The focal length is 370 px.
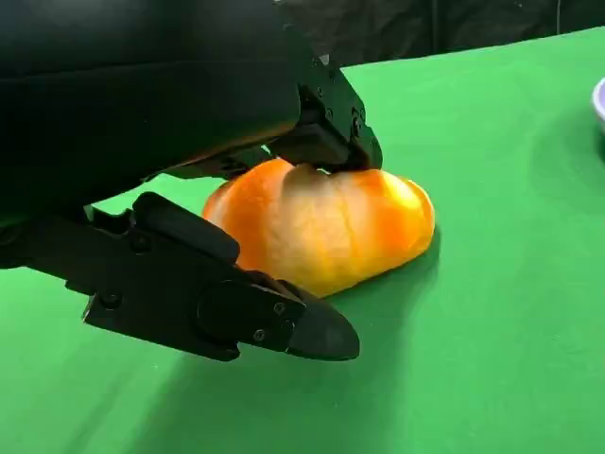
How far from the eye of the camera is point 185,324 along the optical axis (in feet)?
0.28

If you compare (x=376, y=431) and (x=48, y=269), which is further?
(x=376, y=431)

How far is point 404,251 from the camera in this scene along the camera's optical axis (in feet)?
0.51

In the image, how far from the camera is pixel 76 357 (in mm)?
173

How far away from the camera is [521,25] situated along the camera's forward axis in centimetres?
78.9

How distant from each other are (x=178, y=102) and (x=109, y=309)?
0.05 meters

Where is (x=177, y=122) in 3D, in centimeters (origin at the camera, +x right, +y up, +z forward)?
(-2.3, 1.9, 6.6)

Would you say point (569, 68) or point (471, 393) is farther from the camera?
point (569, 68)

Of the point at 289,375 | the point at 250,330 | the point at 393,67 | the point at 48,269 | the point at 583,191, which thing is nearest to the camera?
the point at 48,269

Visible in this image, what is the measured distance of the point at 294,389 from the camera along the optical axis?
132 mm

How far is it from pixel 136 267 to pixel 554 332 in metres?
0.13

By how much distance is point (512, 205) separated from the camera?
18.6 cm

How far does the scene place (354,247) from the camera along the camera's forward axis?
14.2 cm

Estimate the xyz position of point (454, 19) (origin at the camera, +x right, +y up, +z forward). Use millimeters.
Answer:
(334, 478, 840)

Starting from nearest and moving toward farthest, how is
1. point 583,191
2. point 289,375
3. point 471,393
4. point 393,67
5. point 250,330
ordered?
point 250,330
point 471,393
point 289,375
point 583,191
point 393,67

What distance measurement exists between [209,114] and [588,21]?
3.223 ft

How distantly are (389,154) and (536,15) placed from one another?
76.2 cm

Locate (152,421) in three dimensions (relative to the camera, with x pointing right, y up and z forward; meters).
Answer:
(-0.057, -0.071, 0.135)

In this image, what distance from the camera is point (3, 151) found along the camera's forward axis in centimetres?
5.2

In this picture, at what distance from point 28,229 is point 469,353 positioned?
0.13 m

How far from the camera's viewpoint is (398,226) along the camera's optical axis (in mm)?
150

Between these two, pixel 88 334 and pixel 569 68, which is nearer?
pixel 88 334

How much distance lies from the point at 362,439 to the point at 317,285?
0.175 feet
